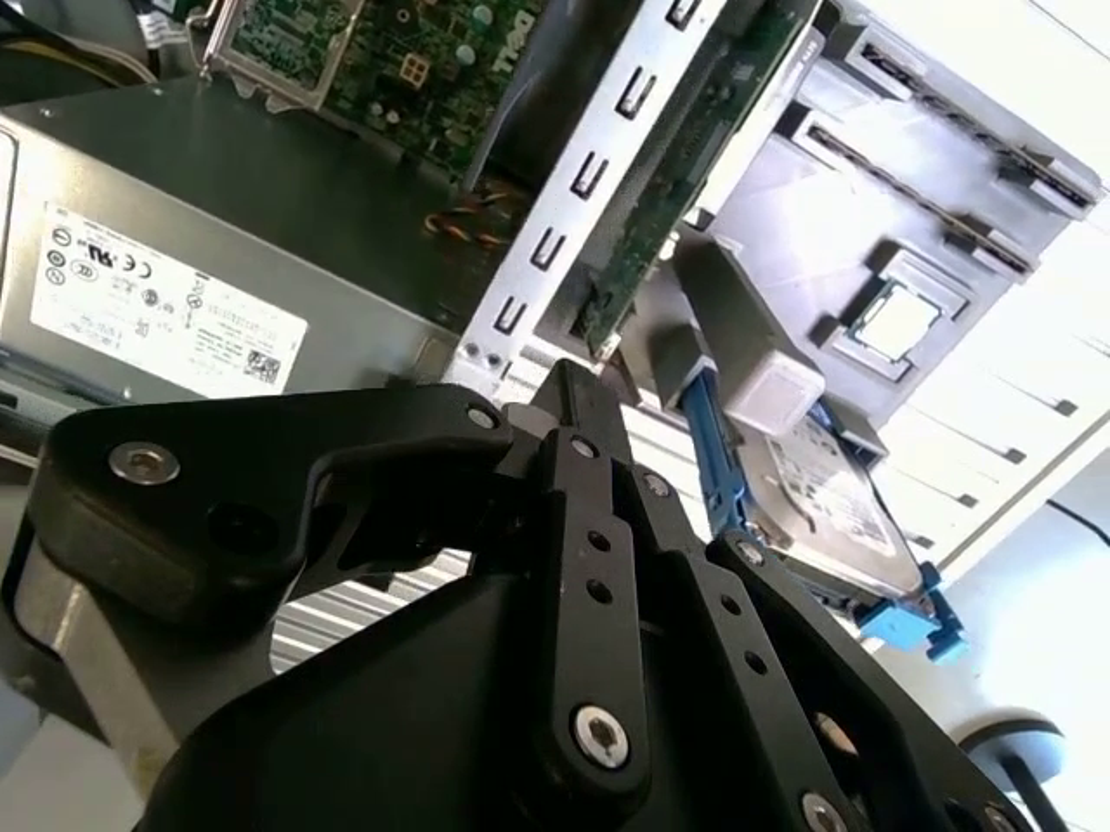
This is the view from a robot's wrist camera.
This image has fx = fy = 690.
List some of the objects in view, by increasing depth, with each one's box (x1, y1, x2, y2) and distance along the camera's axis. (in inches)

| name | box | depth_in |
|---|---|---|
| green circuit board | [581, 0, 812, 355] | 10.5 |
| silver hard drive | [737, 416, 921, 598] | 11.8 |
| green circuit board | [232, 0, 541, 177] | 11.9 |

